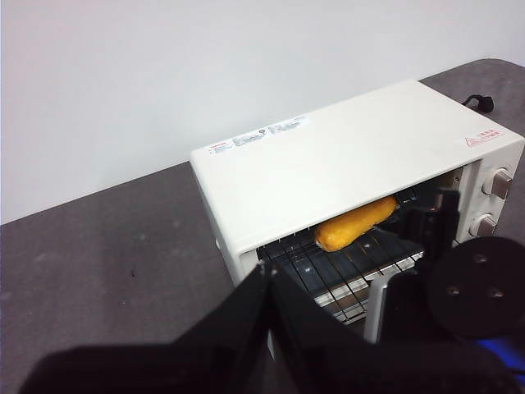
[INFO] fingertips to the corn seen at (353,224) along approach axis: 273 mm
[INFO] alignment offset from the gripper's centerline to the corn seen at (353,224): right by 94 mm, down by 102 mm
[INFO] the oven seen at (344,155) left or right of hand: right
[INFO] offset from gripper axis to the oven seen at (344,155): right by 89 mm, down by 37 mm
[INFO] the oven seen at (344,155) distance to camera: 444 mm
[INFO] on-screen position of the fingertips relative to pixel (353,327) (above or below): above
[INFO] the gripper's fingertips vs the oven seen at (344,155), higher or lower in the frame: lower
